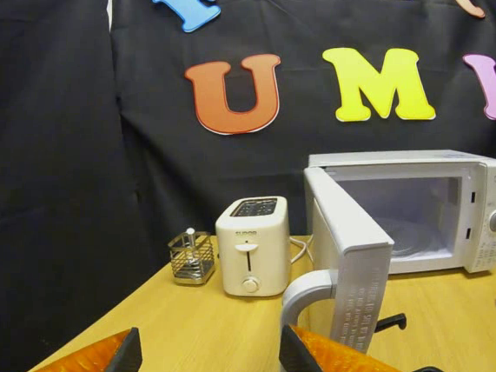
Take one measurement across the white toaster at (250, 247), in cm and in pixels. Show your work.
True size ≈ 12.0 cm
Opposite edges: (218, 249), (288, 245)
Size in the image = √((288 - 218)² + (249 - 245)²) = 70 px
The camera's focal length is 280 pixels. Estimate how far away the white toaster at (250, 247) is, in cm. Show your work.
Distance = focal length × true size / size in the image = 280 × 12.0 / 70 = 48.0 cm
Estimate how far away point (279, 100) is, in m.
0.765
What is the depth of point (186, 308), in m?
0.478
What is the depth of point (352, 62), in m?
0.672
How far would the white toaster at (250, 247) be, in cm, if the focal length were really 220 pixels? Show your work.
Distance = focal length × true size / size in the image = 220 × 12.0 / 70 = 37.7 cm
